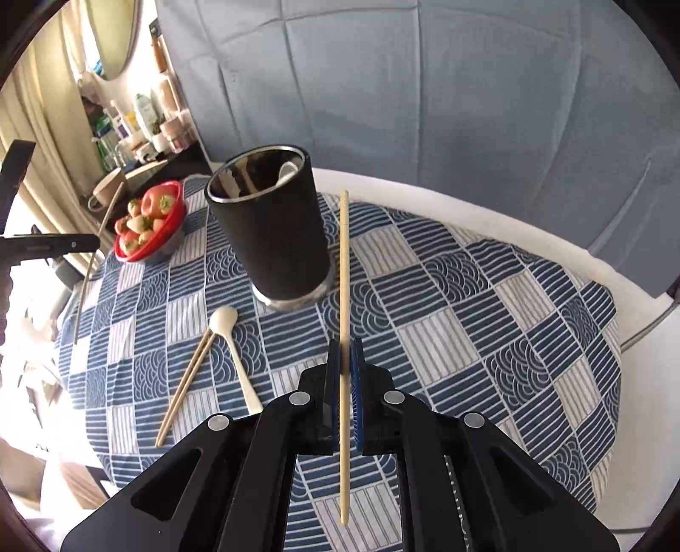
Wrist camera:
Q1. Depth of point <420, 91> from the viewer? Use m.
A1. 0.273 metres.

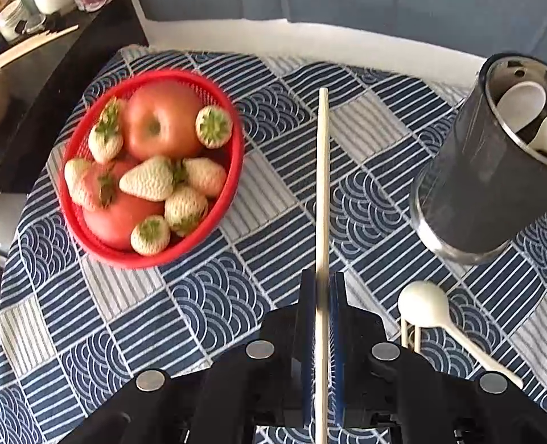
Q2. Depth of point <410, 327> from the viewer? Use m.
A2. 0.276 metres.

